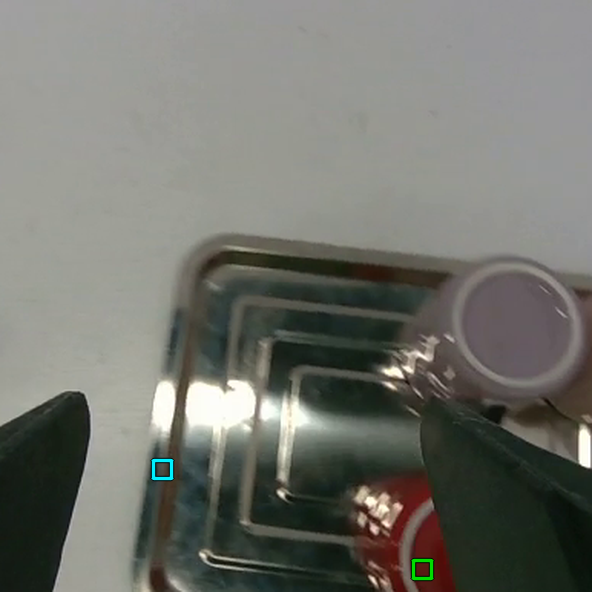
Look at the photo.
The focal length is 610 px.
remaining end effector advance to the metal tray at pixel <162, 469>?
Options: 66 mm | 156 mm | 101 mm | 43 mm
101 mm
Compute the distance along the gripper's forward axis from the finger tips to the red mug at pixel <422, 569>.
18 mm
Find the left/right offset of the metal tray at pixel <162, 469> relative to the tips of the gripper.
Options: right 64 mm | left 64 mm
left 64 mm
